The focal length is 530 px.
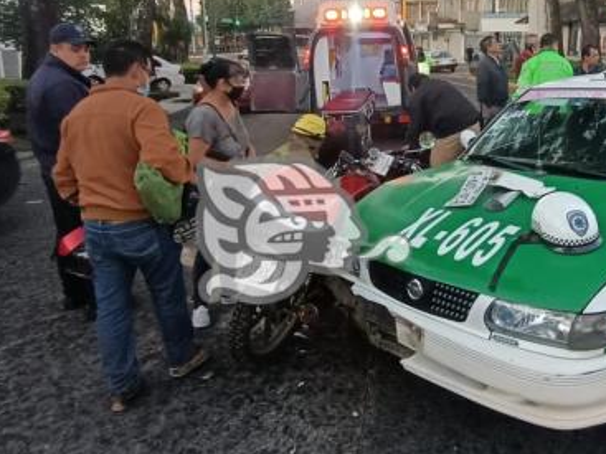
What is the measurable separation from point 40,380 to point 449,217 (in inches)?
95.7

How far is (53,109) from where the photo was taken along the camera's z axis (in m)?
3.64

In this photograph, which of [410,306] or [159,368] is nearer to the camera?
[410,306]

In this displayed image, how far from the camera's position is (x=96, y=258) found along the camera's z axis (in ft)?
9.25

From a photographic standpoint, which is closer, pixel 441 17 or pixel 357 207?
pixel 357 207

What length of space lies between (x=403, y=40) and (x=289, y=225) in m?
6.52

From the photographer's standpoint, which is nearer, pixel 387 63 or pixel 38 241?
pixel 38 241

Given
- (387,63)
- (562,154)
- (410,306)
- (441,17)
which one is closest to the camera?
(410,306)

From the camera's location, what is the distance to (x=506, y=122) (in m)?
3.43

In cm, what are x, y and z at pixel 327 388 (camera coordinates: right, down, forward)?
(17, 85, 301)

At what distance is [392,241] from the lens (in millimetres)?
2532

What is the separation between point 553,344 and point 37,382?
278 centimetres

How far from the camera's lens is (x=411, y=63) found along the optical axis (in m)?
8.11

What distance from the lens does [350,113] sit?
5.13 meters

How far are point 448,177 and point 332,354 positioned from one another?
1.26 metres

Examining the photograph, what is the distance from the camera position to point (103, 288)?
2.87 m

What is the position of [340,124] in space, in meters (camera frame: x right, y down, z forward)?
(0.31, -0.79, 4.02)

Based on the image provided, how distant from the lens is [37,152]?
12.6 ft

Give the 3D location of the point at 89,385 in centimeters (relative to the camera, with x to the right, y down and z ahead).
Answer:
(-109, 82, 330)

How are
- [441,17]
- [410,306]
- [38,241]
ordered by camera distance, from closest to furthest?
[410,306], [38,241], [441,17]

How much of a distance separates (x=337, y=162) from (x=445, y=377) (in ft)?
6.51

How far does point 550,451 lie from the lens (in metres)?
2.36

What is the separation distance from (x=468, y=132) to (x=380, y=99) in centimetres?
481
